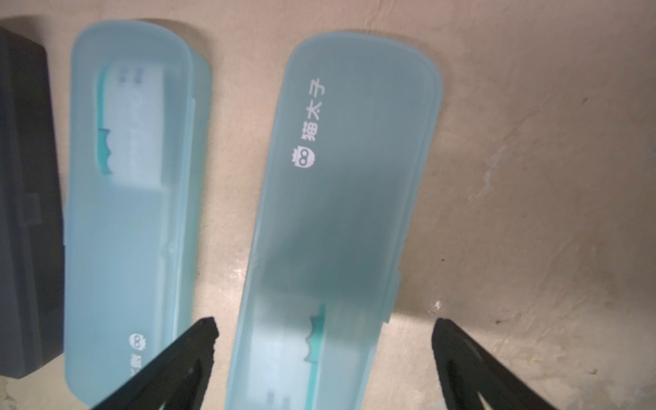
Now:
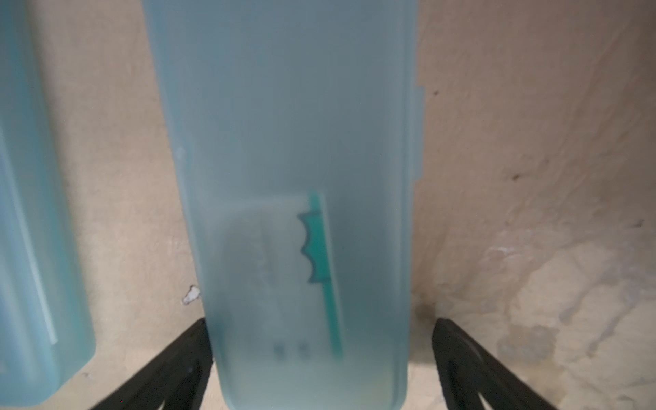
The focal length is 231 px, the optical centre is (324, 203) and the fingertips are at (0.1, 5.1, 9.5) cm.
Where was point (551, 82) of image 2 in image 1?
[521, 265]
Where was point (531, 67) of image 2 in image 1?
[507, 255]
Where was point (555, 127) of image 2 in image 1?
[525, 294]
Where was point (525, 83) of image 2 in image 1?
[503, 263]
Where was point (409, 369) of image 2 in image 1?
out of view
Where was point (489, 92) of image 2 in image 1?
[478, 265]
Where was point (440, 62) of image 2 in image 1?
[446, 243]
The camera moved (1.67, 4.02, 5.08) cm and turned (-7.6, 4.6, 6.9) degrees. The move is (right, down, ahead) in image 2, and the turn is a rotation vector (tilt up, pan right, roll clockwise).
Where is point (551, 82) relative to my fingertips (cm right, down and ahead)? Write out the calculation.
Same point in image 1: (521, 265)
Lens distortion: small, but non-square pixels can throw off triangulation
Estimated depth ≈ 7.8 cm
Right of the camera ≈ 7.7 cm
Down from the camera ≈ -3.9 cm
Offset = (right, down, depth) − fingertips = (7.7, -3.9, 7.8) − (0.1, 5.1, 9.5) = (7.6, -9.0, -1.7) cm
Between the fingers? no
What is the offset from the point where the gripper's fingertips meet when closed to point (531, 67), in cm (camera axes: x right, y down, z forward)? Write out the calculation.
Same point in image 1: (507, 255)
Lens distortion: small, but non-square pixels can throw off triangulation
Estimated depth ≈ 7.7 cm
Right of the camera ≈ 7.0 cm
Down from the camera ≈ -4.3 cm
Offset = (right, down, depth) − fingertips = (7.0, -4.3, 7.7) − (0.1, 5.1, 9.5) = (6.9, -9.4, -1.8) cm
Between the fingers? no
